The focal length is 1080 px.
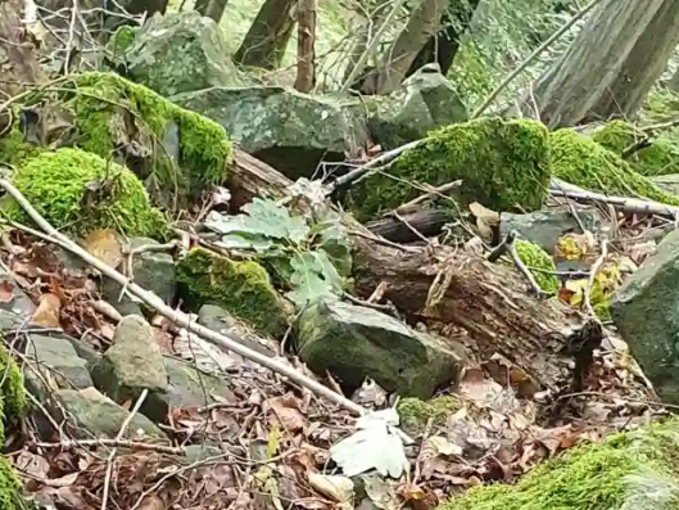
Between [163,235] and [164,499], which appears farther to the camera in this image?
[163,235]

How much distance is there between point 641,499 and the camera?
9.58 feet

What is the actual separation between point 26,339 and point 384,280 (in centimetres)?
210

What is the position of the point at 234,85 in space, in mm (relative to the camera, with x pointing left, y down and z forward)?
(674, -1094, 7127)

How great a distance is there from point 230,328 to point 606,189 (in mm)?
3226

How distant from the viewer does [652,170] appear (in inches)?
323

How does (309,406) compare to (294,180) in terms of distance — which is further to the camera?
(294,180)

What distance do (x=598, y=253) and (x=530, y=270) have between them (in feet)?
2.04

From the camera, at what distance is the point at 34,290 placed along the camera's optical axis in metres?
4.30

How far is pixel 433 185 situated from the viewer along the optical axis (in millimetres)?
6163

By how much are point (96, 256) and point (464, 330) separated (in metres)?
1.70

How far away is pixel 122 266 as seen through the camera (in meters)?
4.77

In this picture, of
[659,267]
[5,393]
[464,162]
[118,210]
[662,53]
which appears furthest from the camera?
[662,53]

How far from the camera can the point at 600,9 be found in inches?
357

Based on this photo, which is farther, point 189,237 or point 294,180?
point 294,180

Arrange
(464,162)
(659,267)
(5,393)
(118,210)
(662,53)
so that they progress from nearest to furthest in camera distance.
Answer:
(5,393)
(659,267)
(118,210)
(464,162)
(662,53)

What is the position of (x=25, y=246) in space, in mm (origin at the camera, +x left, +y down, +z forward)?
(1327, -35, 4718)

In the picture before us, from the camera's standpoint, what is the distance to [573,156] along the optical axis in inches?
277

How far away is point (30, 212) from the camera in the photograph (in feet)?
14.5

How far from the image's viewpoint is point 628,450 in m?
3.38

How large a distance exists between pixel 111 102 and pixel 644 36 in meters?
5.58

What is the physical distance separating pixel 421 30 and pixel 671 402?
772 centimetres

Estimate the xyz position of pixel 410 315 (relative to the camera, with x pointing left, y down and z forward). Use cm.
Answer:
(-35, 30, 531)
